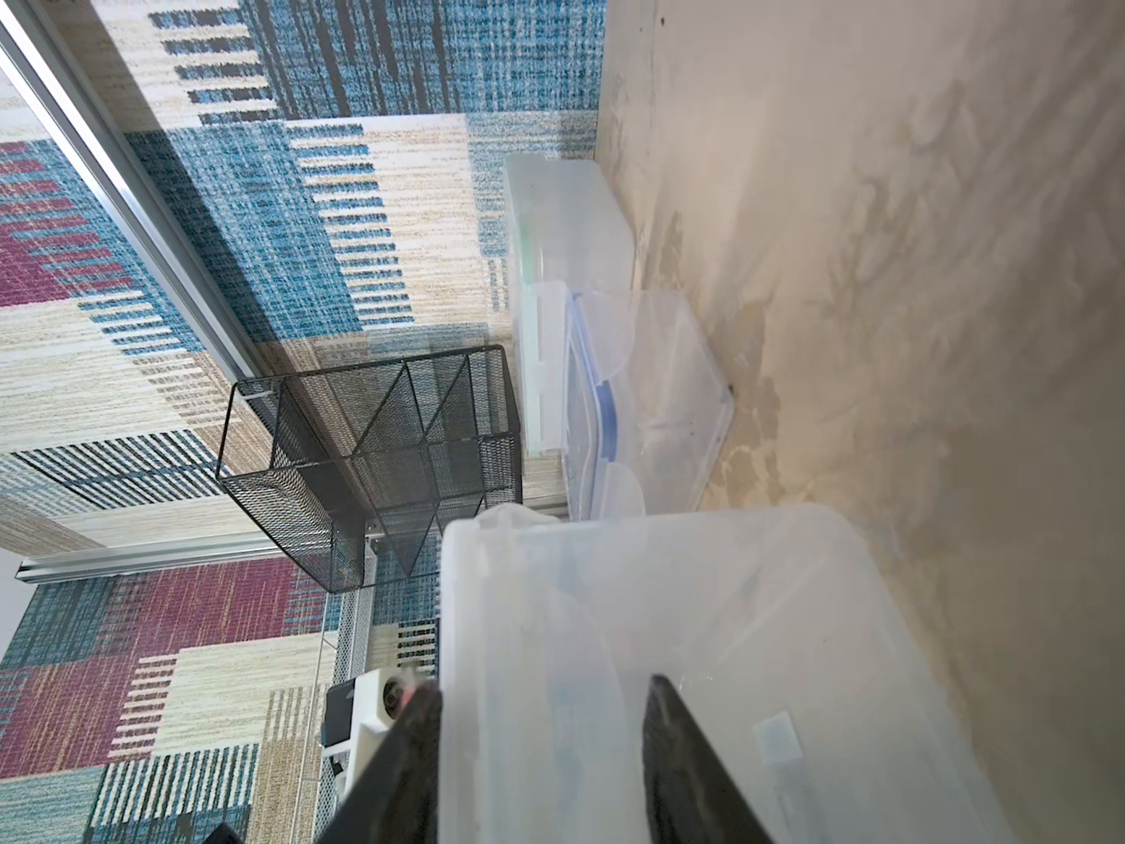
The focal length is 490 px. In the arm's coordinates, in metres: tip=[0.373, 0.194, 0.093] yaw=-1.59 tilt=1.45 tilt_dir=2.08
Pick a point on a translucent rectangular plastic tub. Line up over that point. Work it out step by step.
Translucent rectangular plastic tub: at (648, 396)
Going straight down, the gripper lands at: (978, 640)
Gap right in the image ≈ -0.098 m
Gap up in the image ≈ -0.043 m (measured in the arm's xy plane; from this camera angle, the point appears above the landing spot)
Image right, in the arm's axes = (cos(yaw), sin(yaw)) = (cos(-1.59), sin(-1.59)) = (-0.019, -1.000)
Image up, in the arm's axes = (-sin(yaw), cos(yaw)) = (1.000, -0.019)
Move = gap right × image right + gap up × image up = -0.098 × (-0.019, -1.000) + (-0.043) × (1.000, -0.019) = (-0.041, 0.099) m
New position = tip + move = (0.373, 0.194) + (-0.041, 0.099) = (0.332, 0.293) m
Distance to move = √((-0.041)² + 0.099²) = 0.107 m
Already lined up (within 0.02 m)? 0.107 ≥ 0.02, so no
